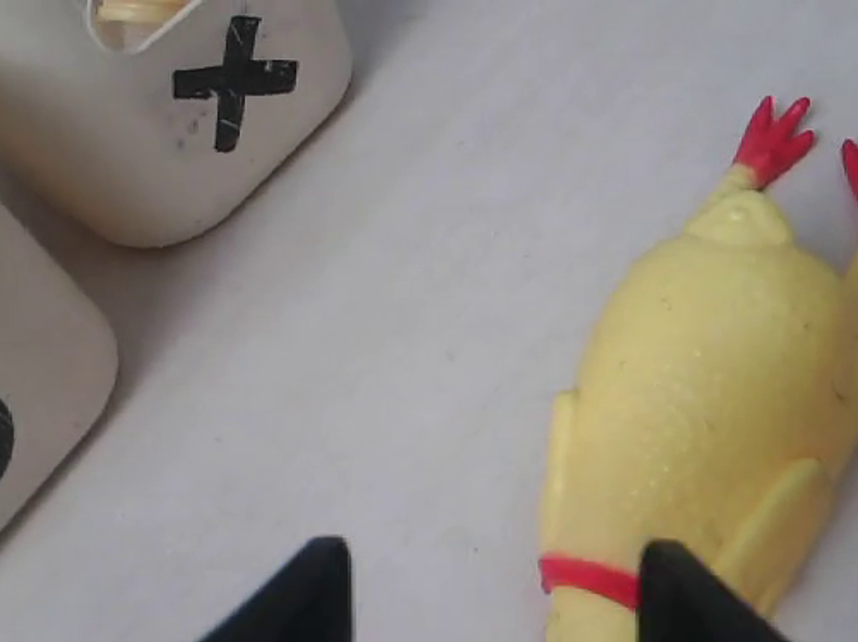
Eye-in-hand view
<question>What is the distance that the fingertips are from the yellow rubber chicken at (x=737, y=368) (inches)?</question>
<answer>4.9 inches, roughly.</answer>
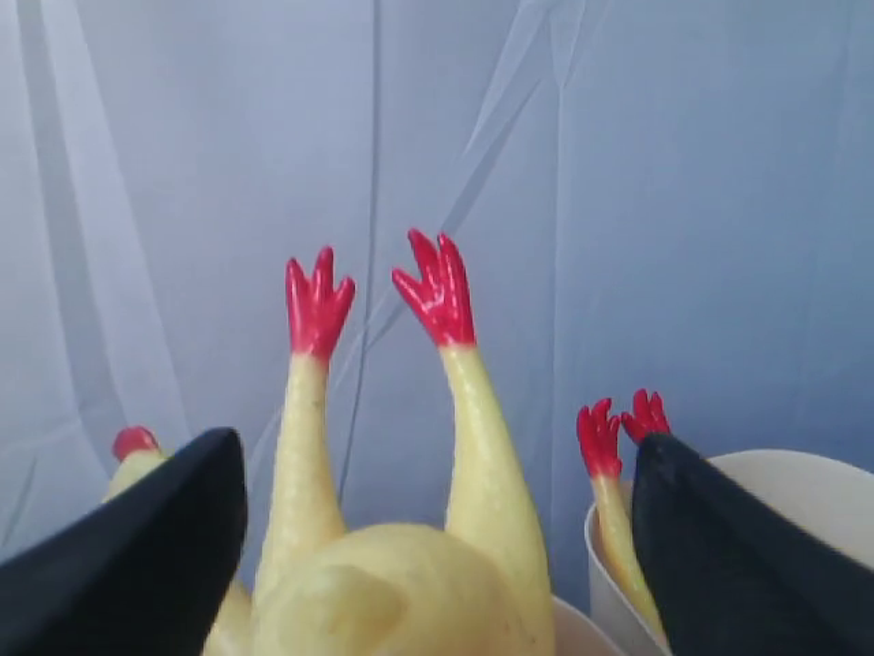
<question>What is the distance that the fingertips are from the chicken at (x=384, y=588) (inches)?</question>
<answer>2.1 inches, roughly.</answer>
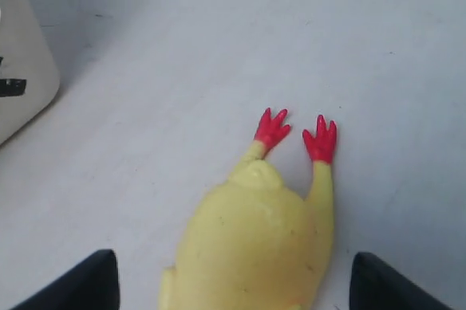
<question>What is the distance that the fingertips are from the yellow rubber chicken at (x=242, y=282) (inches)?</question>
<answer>3.0 inches, roughly.</answer>
